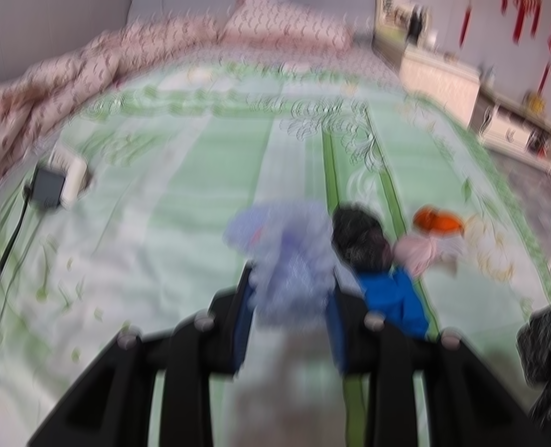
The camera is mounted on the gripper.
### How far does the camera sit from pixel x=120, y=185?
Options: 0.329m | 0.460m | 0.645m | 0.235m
0.329m

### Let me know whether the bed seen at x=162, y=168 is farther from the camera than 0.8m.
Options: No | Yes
No

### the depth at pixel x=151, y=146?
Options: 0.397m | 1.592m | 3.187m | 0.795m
0.397m

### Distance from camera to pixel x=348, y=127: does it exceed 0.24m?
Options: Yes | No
Yes

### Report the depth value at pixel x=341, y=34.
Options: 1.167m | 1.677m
1.167m

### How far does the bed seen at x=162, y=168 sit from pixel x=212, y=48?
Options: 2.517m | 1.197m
1.197m

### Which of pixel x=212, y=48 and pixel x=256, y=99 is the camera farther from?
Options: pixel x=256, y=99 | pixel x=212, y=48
pixel x=212, y=48

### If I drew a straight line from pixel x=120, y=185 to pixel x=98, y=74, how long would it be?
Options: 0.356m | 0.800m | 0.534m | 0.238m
0.800m

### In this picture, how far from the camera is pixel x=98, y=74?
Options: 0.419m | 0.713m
0.713m

